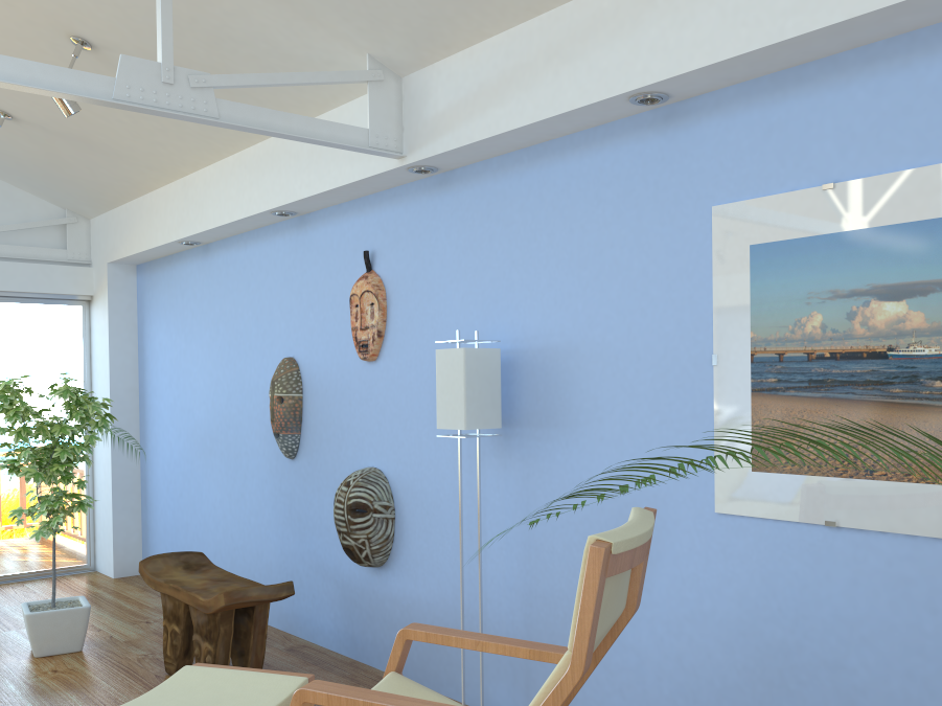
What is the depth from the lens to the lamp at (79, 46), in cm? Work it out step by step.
Edges: (78, 37), (64, 116)
Real span across the line of sight: about 36.2 cm
Apparent span = sqrt((78 - 64)^2 + (116 - 37)^2) = 80 px
Focal length: about 930 px
Depth = focal length * real span / apparent span = 930 * 36.2 / 80 = 420.8 cm
